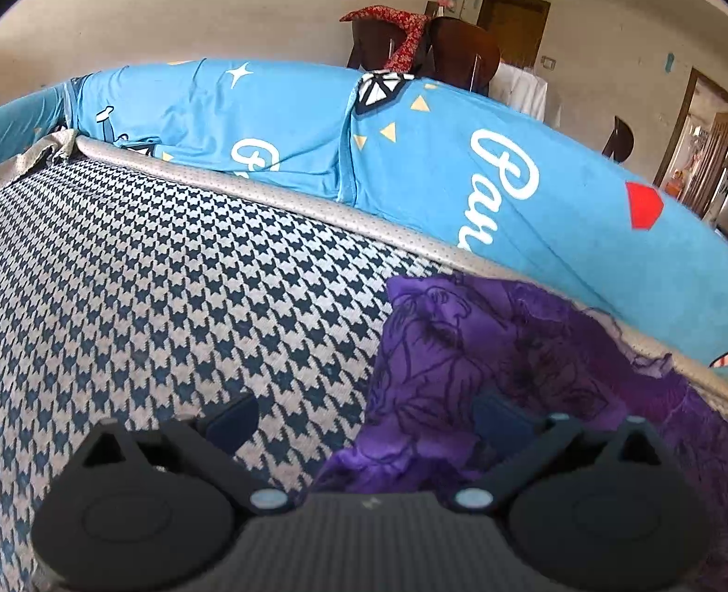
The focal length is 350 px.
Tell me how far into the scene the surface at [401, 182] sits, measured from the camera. It's 362 millimeters away.
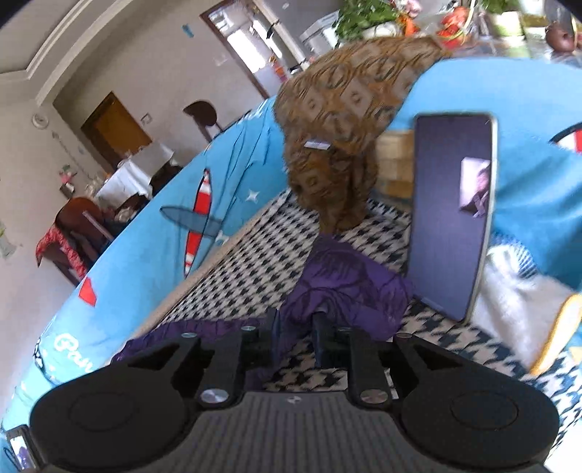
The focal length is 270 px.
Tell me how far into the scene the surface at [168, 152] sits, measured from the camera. It's 2292 millimeters away.
